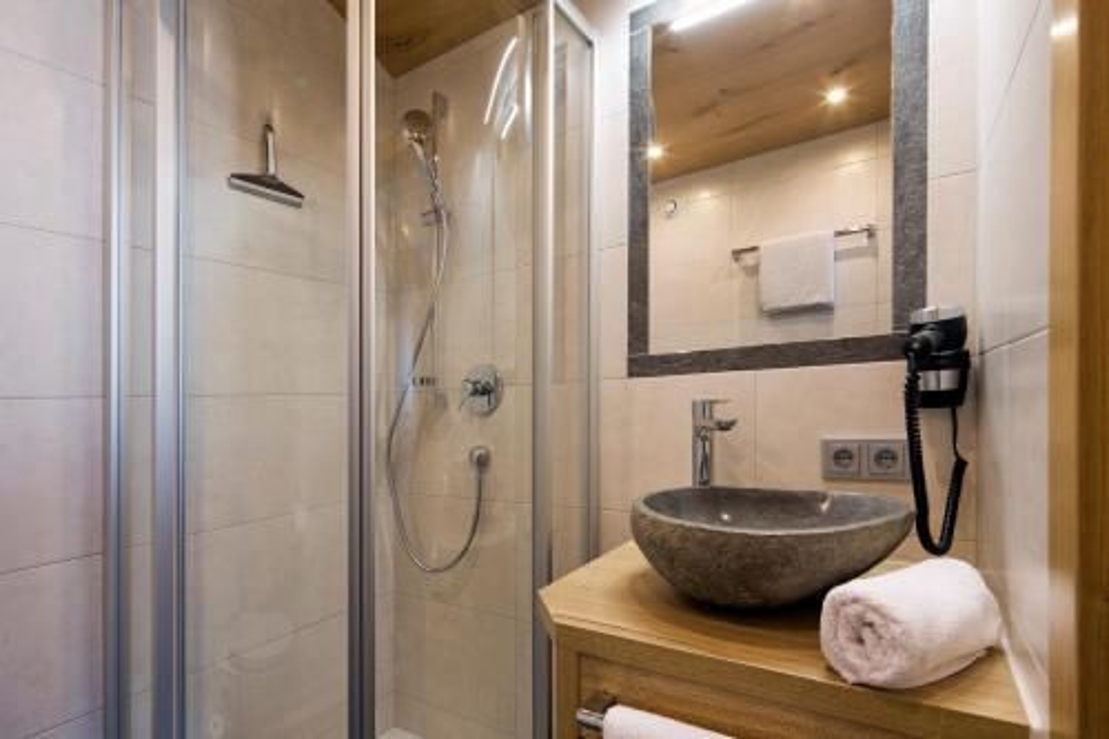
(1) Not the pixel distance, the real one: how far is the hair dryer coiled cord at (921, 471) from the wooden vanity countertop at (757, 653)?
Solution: ~42.3 centimeters
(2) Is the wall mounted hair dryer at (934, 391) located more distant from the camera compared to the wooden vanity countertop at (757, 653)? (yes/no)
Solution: yes
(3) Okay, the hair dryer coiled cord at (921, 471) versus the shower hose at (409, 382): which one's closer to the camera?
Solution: The hair dryer coiled cord is in front.
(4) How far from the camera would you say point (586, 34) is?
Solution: The depth is 145.2 centimeters.
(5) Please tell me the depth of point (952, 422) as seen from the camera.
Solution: I'd estimate 104.2 centimeters.
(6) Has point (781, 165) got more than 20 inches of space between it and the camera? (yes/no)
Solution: yes
